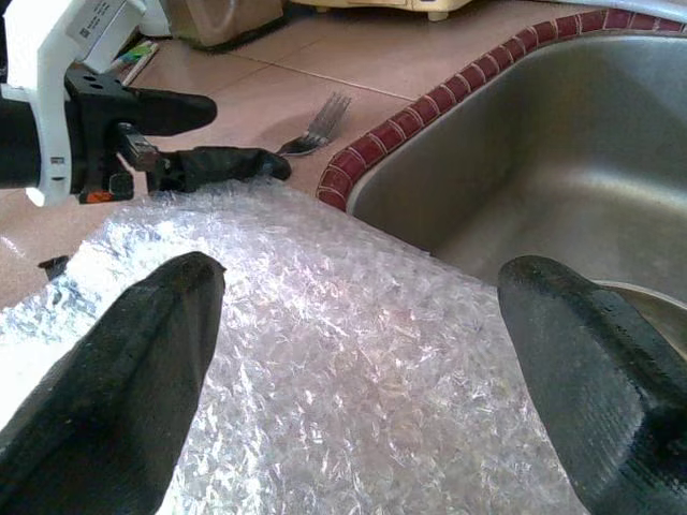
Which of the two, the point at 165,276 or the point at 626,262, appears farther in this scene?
the point at 626,262

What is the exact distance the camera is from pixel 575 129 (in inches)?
15.65

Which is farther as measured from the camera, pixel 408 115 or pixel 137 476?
pixel 408 115

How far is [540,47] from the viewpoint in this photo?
0.362 m

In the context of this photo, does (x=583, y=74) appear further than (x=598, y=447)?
Yes

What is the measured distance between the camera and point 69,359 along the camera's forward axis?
0.062 m

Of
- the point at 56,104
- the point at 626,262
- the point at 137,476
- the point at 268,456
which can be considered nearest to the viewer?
the point at 137,476

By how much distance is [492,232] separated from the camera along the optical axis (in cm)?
40.3

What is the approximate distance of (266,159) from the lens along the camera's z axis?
0.803ft

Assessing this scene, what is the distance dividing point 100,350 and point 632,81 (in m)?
0.434

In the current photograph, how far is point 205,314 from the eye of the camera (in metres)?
0.088

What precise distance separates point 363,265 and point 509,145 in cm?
29.1

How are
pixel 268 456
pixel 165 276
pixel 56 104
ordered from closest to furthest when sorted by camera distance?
pixel 165 276 < pixel 268 456 < pixel 56 104

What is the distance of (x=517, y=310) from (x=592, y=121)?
375 mm

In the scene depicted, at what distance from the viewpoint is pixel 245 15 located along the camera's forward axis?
460 millimetres

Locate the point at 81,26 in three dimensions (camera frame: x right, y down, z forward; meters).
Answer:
(-0.105, -0.091, 0.174)

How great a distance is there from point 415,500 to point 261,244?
0.114m

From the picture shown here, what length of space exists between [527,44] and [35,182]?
0.365 metres

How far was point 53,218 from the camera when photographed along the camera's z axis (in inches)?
11.88

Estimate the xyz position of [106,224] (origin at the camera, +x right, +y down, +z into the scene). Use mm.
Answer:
(-113, -13, 210)

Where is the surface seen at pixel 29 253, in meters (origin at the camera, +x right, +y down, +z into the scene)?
(-0.197, 0.002, 0.274)

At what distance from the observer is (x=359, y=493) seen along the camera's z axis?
0.110 meters

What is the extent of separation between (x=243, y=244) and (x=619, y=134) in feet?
1.208
